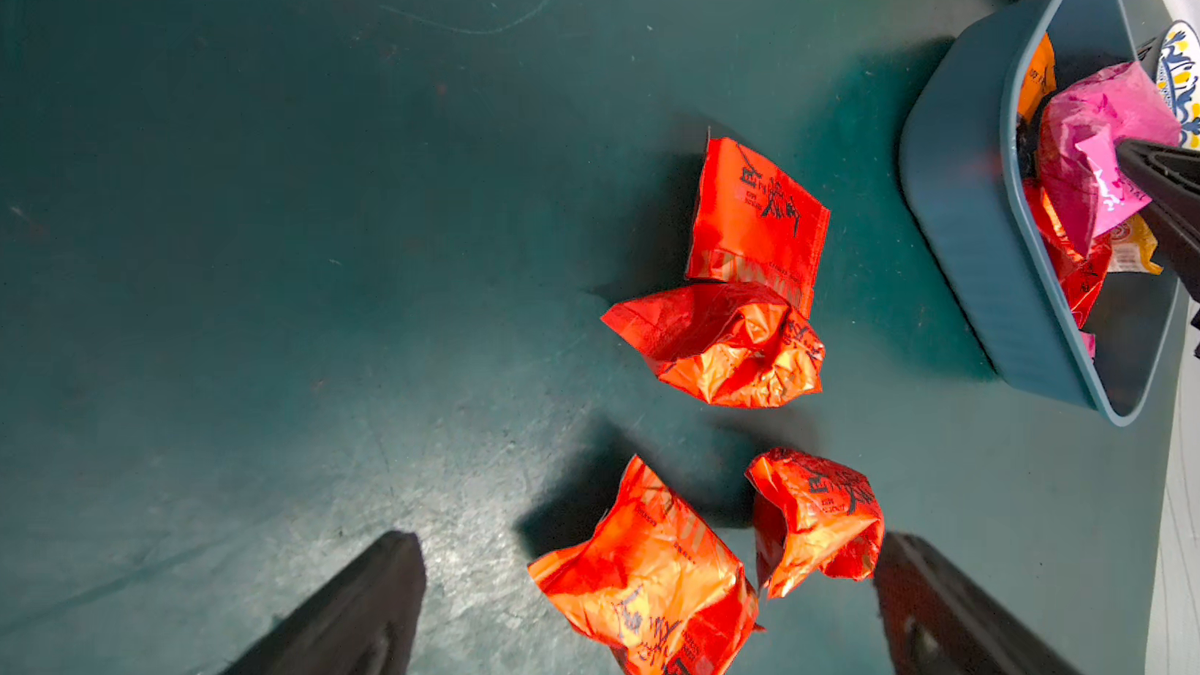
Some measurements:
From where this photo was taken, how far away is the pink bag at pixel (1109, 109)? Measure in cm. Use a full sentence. The z-distance from the camera to the pink bag at pixel (1109, 109) is 24.3 centimeters.
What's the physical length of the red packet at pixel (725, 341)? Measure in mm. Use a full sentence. The object referred to as the red packet at pixel (725, 341) is roughly 70 millimeters long.
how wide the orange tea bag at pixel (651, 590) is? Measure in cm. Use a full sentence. The width across the orange tea bag at pixel (651, 590) works out to 6.8 centimeters.
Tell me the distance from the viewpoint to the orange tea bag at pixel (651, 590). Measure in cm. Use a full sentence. In camera coordinates, the orange tea bag at pixel (651, 590) has a depth of 17.4 centimeters.
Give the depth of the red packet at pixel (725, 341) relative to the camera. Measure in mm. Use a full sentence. The depth of the red packet at pixel (725, 341) is 168 millimeters.
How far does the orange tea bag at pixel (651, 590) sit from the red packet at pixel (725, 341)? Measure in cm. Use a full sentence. The orange tea bag at pixel (651, 590) lies at a distance from the red packet at pixel (725, 341) of about 8.7 centimeters.
